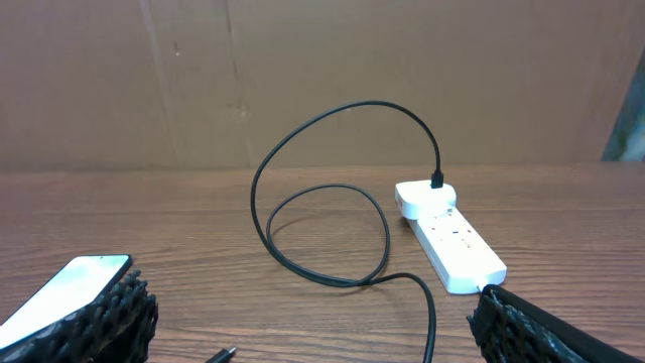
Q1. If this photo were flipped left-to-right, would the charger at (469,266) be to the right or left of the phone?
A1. Left.

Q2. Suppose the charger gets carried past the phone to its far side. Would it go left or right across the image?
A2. Left.

